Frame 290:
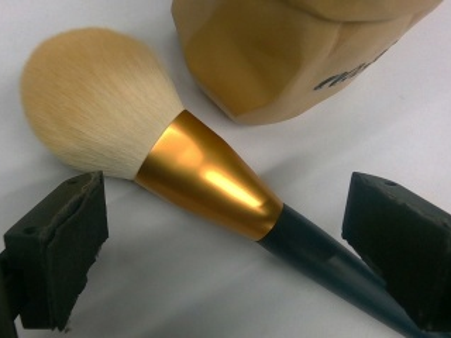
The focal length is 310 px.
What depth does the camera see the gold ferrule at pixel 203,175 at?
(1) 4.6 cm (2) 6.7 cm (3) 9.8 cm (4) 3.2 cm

3

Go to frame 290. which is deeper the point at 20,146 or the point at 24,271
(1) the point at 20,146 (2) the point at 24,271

1

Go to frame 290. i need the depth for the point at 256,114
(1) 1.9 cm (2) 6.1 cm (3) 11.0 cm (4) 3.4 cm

3

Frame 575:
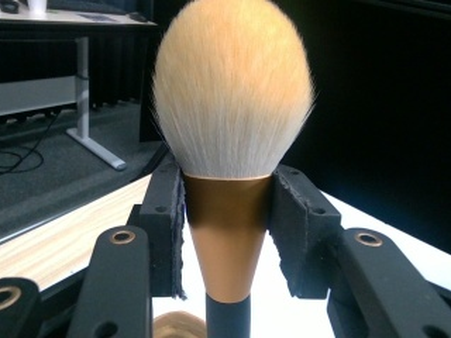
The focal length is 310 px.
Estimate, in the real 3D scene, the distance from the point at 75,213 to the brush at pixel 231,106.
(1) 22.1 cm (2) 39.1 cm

2

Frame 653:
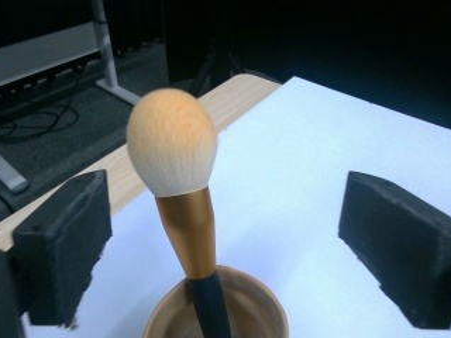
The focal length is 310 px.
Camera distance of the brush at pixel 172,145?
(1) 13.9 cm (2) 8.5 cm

1

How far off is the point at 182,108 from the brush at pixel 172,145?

1.9 cm

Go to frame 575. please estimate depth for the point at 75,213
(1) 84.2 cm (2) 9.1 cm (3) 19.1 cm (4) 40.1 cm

4

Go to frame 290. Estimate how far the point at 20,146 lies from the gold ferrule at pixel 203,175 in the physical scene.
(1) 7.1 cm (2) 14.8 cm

1

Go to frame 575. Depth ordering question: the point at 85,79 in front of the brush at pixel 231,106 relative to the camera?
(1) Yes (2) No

2

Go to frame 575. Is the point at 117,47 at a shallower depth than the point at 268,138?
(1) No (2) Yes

1

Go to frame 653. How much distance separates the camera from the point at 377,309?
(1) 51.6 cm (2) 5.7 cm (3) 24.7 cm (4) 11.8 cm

3

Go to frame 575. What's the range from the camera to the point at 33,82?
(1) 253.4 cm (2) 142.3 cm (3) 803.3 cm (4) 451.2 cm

2

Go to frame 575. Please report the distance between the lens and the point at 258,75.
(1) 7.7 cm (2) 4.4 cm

1

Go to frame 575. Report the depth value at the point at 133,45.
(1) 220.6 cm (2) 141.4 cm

1

